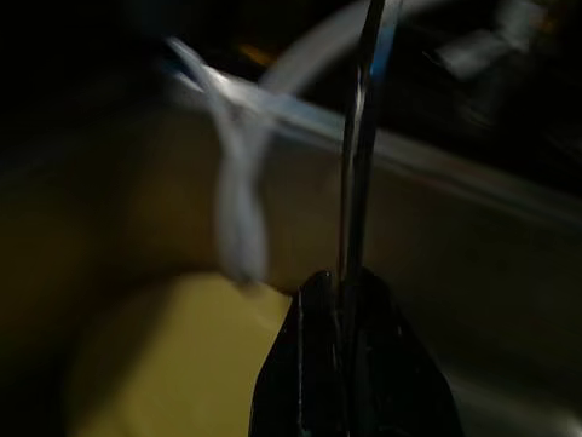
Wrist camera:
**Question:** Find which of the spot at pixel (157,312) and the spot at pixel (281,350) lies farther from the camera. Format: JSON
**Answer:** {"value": "spot at pixel (157,312)"}

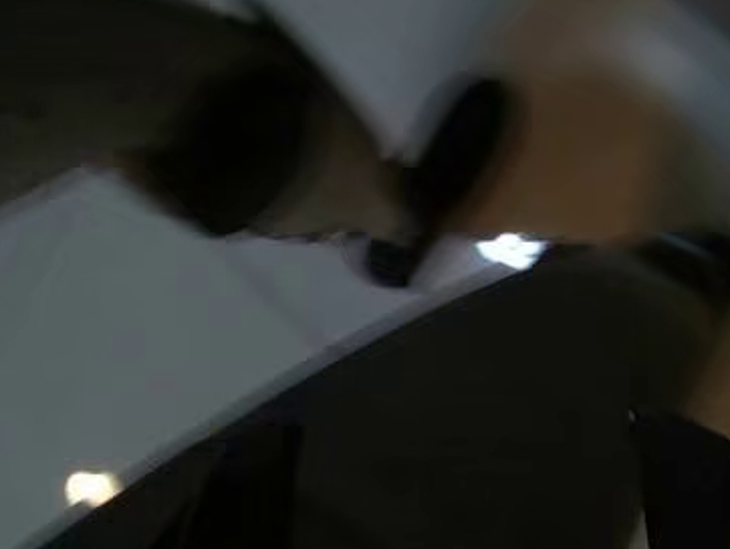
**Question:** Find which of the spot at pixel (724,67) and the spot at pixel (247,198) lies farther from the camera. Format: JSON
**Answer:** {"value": "spot at pixel (724,67)"}

